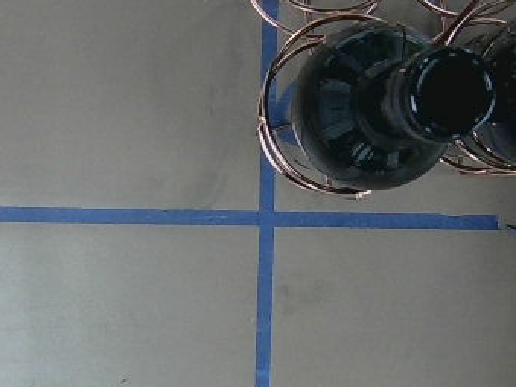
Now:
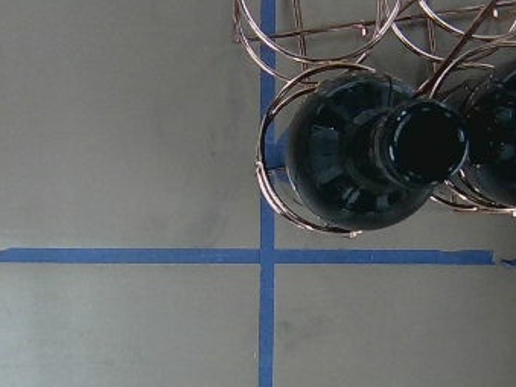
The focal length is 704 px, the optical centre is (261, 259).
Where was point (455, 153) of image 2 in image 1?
[481, 103]
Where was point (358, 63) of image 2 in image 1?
[368, 14]
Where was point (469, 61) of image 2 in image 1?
[482, 16]
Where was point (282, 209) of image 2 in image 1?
[285, 168]
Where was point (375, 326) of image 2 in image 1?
[376, 292]
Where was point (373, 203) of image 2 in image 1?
[384, 161]
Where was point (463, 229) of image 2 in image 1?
[469, 193]
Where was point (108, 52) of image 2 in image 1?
[103, 1]
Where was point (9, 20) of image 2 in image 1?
out of view
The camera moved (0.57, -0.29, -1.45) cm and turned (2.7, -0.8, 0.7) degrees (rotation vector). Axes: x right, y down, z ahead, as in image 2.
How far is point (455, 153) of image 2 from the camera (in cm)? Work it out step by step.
Match in image 1: (481, 103)
Lens distortion: small
Corrected for the turn = (481, 103) rotated by (-2.7, 0.8, -0.7) degrees = (488, 134)
Disparity in x = 488 − 455 = 33 px
Pixels from centre = 488 − 261 = 227 px
Depth = (focal length × move right − pixels from centre × move ahead) ÷ disparity = (704 × 0.57 − 227 × (-1.45)) ÷ 33 = (401.28 − (-329.15)) ÷ 33 = 730.43 ÷ 33 = 22.1 cm
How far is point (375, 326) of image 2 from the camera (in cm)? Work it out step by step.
Match in image 1: (376, 292)
Lens distortion: small
Corrected for the turn = (376, 292) rotated by (-2.7, 0.8, -0.7) degrees = (387, 324)
Disparity in x = 387 − 375 = 12 px
Pixels from centre = 387 − 261 = 126 px
Depth = (focal length × move right − pixels from centre × move ahead) ÷ disparity = (704 × 0.57 − 126 × (-1.45)) ÷ 12 = (401.28 − (-182.7)) ÷ 12 = 583.98 ÷ 12 = 48.7 cm
